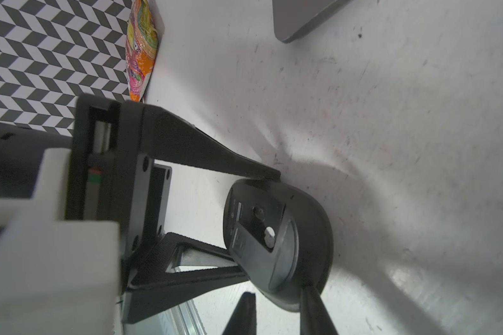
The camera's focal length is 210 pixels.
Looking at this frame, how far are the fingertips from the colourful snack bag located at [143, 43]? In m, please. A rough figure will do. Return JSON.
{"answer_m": 0.37}

